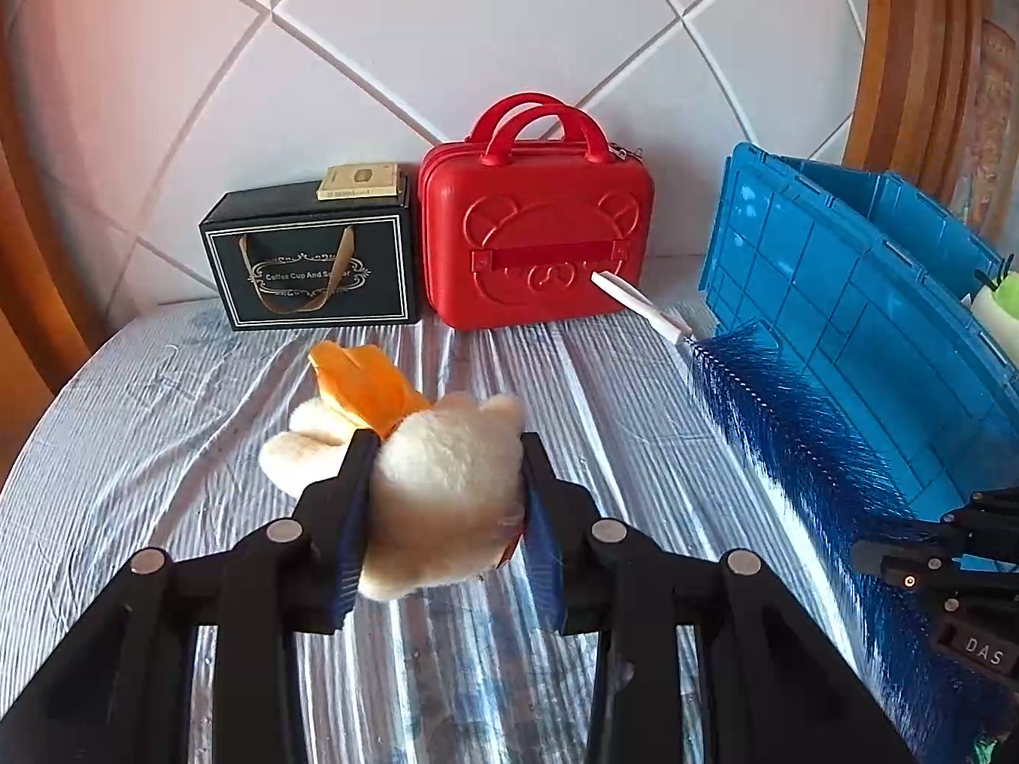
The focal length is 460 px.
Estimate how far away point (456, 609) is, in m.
0.346
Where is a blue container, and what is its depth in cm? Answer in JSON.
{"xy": [796, 263], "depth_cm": 33.6}
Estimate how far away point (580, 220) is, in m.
0.526
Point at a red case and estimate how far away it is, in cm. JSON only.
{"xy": [516, 219], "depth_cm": 51.3}
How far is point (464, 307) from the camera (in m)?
0.581
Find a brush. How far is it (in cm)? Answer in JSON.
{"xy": [820, 460], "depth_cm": 15.7}
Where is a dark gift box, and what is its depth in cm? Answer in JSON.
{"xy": [290, 256], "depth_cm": 57.0}
